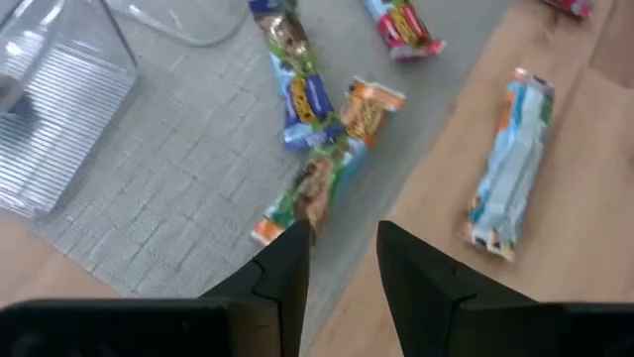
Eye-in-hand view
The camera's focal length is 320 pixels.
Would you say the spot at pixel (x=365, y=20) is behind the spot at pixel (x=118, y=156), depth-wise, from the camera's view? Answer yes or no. Yes
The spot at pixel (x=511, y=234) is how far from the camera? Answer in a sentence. It's 21.4 cm away.
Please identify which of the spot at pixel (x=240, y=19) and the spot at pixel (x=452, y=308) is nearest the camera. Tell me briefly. Going with the spot at pixel (x=452, y=308).
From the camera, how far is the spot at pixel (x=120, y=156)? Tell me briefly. Looks like 22.0 cm.
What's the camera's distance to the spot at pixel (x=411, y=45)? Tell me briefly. Roughly 24.8 cm.
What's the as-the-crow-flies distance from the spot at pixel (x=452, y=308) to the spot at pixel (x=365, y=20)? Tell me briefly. Looks like 25.9 cm.
